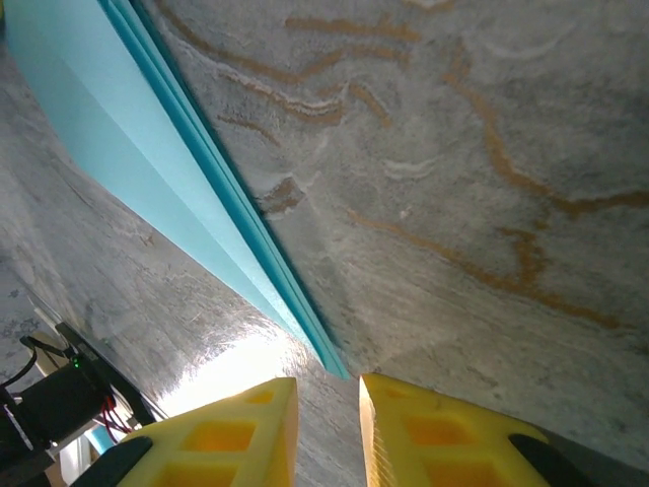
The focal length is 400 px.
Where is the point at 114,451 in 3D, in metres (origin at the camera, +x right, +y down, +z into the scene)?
(-0.033, 0.032, 0.061)

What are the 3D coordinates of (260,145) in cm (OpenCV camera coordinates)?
(-1.3, -2.0, 7.9)

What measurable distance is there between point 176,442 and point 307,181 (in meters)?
0.05

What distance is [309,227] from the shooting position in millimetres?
81

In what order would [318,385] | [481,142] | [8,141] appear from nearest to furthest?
1. [481,142]
2. [318,385]
3. [8,141]

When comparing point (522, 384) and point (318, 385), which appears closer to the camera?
point (522, 384)

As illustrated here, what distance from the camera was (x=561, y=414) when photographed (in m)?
0.06

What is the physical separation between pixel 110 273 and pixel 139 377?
0.12 m

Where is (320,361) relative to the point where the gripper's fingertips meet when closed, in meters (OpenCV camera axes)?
(-0.002, -0.006, 0.005)

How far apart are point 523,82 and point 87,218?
7.79 inches

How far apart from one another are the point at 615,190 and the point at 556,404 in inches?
1.41

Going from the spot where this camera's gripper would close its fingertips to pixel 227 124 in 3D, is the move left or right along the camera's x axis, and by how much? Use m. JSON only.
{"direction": "left", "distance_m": 0.022}

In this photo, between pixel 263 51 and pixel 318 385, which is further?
pixel 318 385

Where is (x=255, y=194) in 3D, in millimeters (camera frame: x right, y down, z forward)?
(-16, -11, 88)

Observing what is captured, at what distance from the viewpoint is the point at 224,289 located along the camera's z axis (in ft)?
0.40

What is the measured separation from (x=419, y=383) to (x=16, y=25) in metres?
0.17

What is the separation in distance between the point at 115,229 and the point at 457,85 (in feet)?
0.52

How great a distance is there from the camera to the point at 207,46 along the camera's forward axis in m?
0.07

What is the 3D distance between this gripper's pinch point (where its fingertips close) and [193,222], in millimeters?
61

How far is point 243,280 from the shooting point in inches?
4.27

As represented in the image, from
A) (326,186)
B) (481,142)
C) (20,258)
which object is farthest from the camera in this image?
(20,258)

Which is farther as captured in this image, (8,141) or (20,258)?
(20,258)

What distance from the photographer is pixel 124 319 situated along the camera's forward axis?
0.774 feet

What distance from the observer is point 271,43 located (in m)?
0.07

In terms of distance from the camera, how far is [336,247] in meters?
0.08

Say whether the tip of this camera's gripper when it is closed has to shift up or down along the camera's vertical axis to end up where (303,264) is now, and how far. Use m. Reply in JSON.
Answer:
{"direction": "up", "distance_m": 0.031}

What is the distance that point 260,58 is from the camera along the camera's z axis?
6.8 cm
